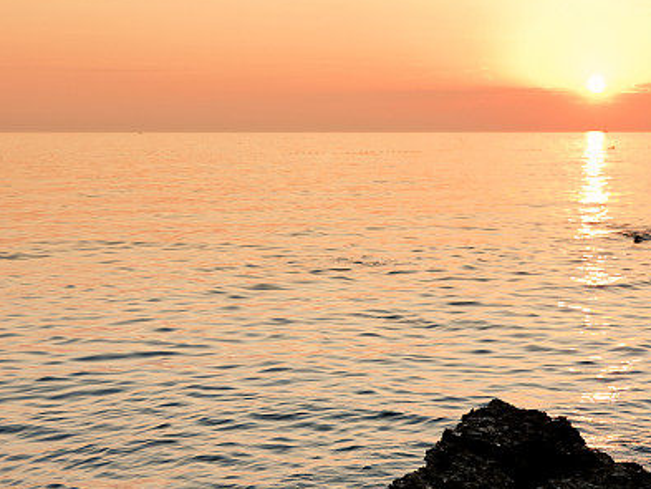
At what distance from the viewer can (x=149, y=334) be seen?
25240 millimetres

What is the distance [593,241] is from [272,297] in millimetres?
24205

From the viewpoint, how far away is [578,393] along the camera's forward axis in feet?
59.8

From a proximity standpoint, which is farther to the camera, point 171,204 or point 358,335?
point 171,204

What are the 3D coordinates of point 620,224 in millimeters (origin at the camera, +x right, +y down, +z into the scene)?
(19501, -1321, 58595)

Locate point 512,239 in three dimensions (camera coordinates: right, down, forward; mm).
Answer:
(10706, -276, 51026)

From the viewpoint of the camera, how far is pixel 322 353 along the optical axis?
74.4 ft

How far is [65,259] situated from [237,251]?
8.28 metres

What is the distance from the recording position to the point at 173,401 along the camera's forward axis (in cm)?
1826

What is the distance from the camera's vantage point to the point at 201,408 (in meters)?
17.8

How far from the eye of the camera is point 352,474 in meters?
13.9

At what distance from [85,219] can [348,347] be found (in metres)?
39.0

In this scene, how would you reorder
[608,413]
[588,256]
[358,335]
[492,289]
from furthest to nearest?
[588,256]
[492,289]
[358,335]
[608,413]

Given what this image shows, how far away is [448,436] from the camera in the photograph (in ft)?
36.4

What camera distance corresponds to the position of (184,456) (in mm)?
14812

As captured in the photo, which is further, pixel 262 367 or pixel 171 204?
pixel 171 204

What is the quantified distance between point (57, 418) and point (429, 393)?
7347 mm

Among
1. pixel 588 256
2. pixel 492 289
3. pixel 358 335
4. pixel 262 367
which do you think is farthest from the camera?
pixel 588 256

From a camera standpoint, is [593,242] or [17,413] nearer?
[17,413]

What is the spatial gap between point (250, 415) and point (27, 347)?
342 inches

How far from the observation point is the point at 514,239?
51049 mm

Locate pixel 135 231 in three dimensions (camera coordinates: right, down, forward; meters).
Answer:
(-10.80, -0.70, 52.75)

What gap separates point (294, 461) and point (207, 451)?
61.3 inches
